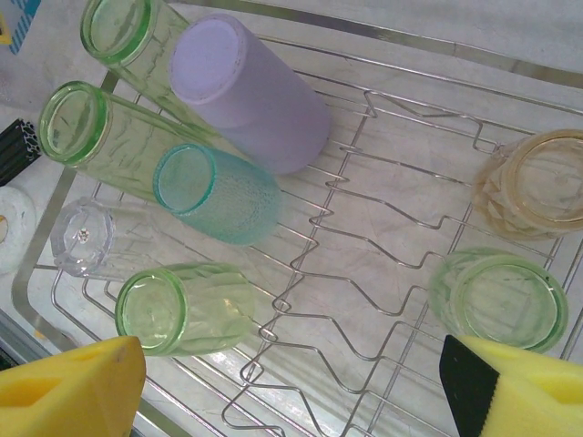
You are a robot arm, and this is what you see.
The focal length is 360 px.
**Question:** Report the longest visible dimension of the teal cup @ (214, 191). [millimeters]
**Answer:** Approximately 115mm.

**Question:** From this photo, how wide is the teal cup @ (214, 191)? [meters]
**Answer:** Around 0.064m across.

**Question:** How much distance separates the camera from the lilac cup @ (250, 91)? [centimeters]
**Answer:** About 22.4cm from the camera.

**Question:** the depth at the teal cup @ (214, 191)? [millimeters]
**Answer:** The camera is 249mm from the teal cup @ (214, 191).

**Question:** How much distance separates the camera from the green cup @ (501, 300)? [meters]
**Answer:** Somewhere near 0.197m.

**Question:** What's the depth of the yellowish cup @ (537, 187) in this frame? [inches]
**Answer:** 7.8in or so.

